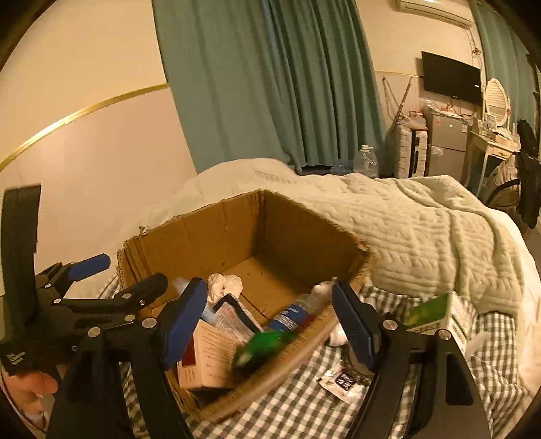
Prompt: How much farther from the camera is the surface at (254, 99) than the surface at (211, 226) in mm? No need to be exact. Tell me briefly.
Response: The gap is 928 mm.

Prompt: Is the surface at (390, 131) less than 980 mm away from where the picture was taken? Reply YES or NO.
Response: NO

Prompt: How much more distant than the surface at (387, 244) is the surface at (126, 231) in mm? No need to be exact. Tell me briefly.
Response: Around 200 mm, I think.

Prompt: What's the camera depth reading for the surface at (215, 170) in mm? No need to be exact. Tell me briefly.
Response: About 810 mm.

Prompt: I want to know how far the surface at (159, 303) is from the camera. Give it in mm. No need to be exact. Tell me briefly.
Response: The depth is 307 mm.

